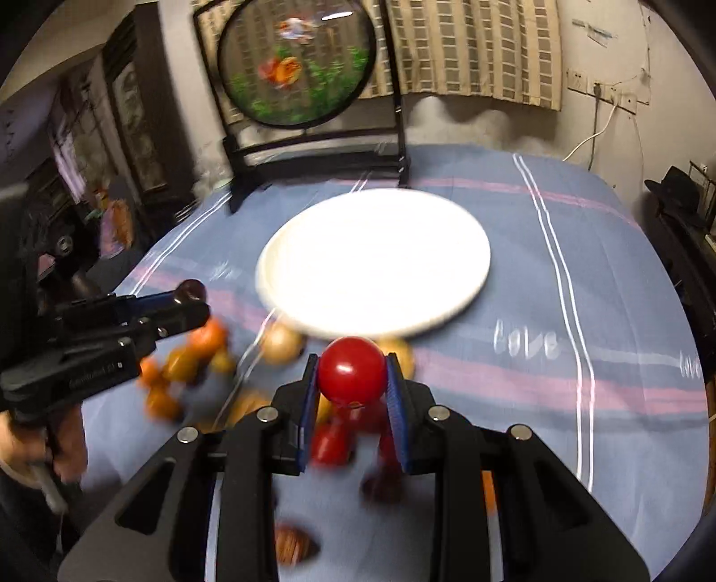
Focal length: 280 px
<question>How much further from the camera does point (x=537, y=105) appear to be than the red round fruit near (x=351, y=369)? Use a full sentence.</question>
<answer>The depth gap between the red round fruit near (x=351, y=369) and the farther point (x=537, y=105) is 47.9 cm.</answer>
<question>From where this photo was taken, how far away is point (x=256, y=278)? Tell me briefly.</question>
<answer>Point (x=256, y=278) lies at roughly 34.0 cm from the camera.</answer>
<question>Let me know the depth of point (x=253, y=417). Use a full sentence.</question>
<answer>Judging by eye, point (x=253, y=417) is 7.3 cm from the camera.</answer>
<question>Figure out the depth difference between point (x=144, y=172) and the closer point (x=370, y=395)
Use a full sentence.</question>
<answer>Subtracting the depth of point (x=370, y=395) from that of point (x=144, y=172) gives 113.9 cm.</answer>
